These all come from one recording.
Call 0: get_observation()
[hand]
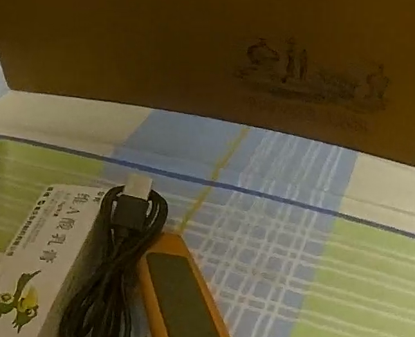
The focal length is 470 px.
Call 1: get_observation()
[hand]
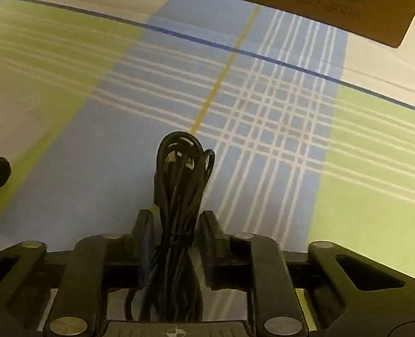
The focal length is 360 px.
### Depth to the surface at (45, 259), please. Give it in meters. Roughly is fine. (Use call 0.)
0.21 m.

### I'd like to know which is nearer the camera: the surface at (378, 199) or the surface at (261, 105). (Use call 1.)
The surface at (378, 199).

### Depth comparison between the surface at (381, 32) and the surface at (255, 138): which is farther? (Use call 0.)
The surface at (255, 138).

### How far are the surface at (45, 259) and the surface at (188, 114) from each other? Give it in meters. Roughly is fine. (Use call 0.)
0.16 m.

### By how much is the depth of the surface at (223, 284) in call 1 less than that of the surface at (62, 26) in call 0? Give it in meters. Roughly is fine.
0.23 m.

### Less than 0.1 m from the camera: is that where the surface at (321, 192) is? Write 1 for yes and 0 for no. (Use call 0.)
0

